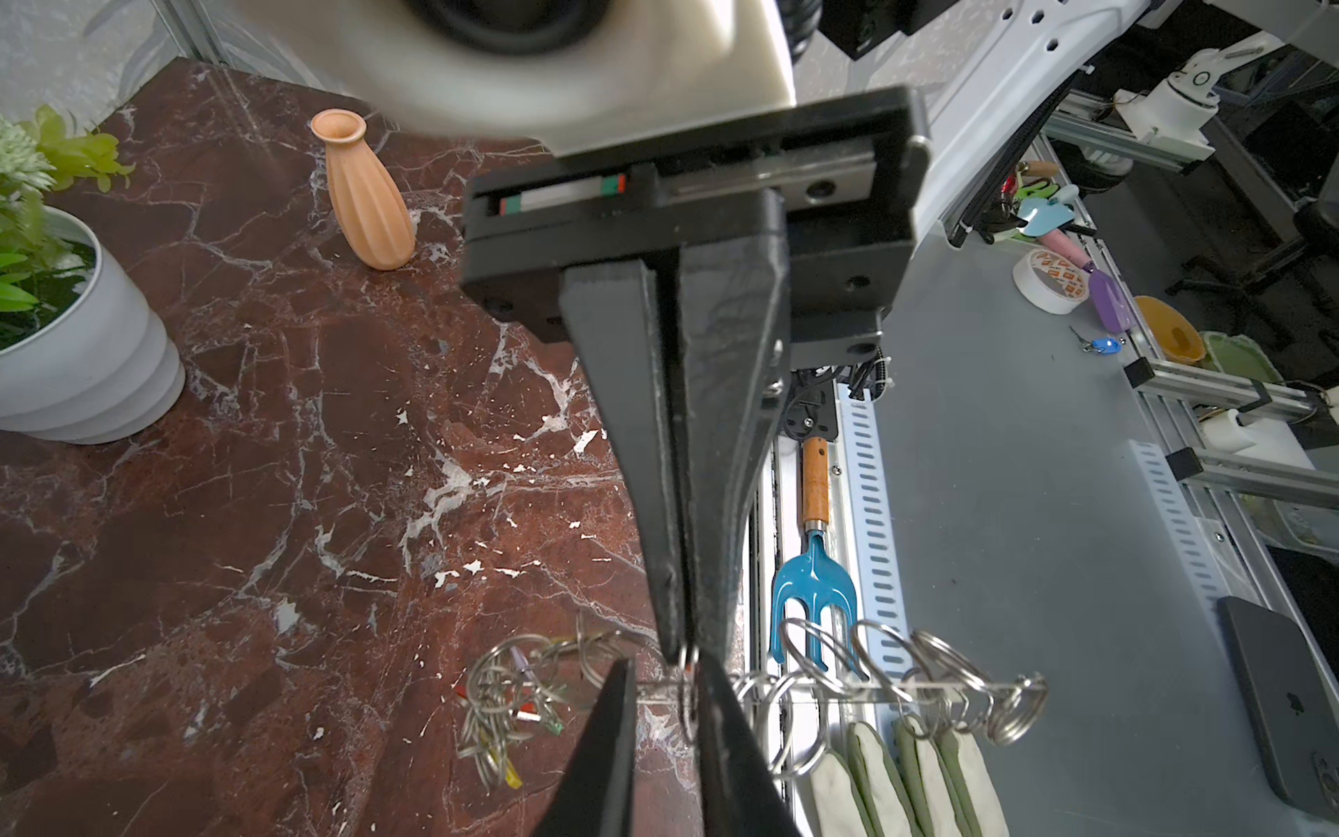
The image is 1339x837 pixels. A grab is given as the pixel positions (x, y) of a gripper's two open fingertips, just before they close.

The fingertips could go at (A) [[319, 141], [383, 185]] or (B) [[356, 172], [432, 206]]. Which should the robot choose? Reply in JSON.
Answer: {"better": "A", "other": "finger_hits_object"}

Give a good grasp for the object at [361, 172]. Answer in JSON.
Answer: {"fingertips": [[315, 172], [391, 160]]}

